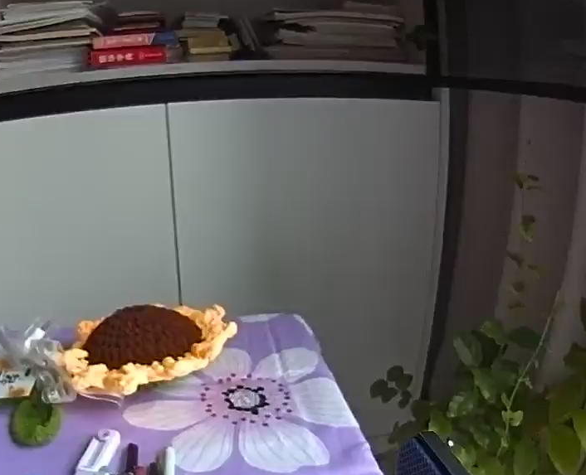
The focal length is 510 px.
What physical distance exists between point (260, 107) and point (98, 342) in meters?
0.509

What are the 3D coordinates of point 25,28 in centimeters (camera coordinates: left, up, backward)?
(45.6, 39.1, -77.4)

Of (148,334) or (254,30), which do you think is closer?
(148,334)

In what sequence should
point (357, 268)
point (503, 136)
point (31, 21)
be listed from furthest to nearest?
point (357, 268) → point (503, 136) → point (31, 21)

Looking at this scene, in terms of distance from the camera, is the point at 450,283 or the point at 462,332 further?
the point at 450,283

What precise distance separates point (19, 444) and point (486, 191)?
895 mm

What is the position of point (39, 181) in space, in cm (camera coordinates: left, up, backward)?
(42.9, 10.3, -80.0)

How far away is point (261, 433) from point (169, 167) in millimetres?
519

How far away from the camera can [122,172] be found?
32.91 inches

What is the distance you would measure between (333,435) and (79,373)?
0.900ft

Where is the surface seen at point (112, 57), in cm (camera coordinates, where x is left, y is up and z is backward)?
(29.3, 31.4, -79.8)

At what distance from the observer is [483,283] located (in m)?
0.985

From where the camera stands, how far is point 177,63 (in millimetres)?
831

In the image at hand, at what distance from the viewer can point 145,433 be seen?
475 millimetres

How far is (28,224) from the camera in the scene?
81.5 centimetres

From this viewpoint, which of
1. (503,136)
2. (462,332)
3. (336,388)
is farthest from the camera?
(503,136)

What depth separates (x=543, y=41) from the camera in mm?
665

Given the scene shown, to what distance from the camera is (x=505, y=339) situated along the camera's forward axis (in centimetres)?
65.2

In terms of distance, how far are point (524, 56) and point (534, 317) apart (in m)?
0.427

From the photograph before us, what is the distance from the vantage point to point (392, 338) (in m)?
1.078

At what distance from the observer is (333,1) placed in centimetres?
115.1

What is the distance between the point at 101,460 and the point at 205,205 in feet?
1.792

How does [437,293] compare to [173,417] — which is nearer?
[173,417]
